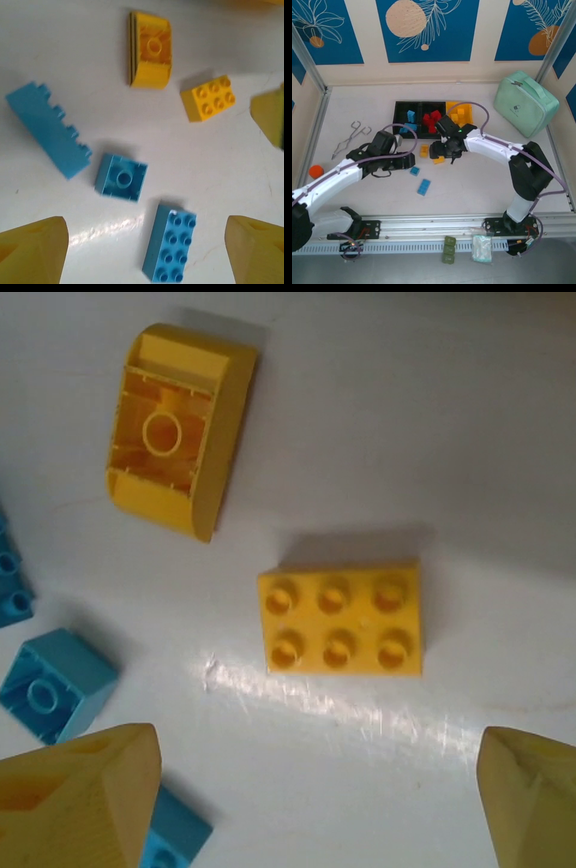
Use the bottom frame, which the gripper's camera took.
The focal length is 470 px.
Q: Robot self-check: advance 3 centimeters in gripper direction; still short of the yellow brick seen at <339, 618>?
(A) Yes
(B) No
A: (A) Yes
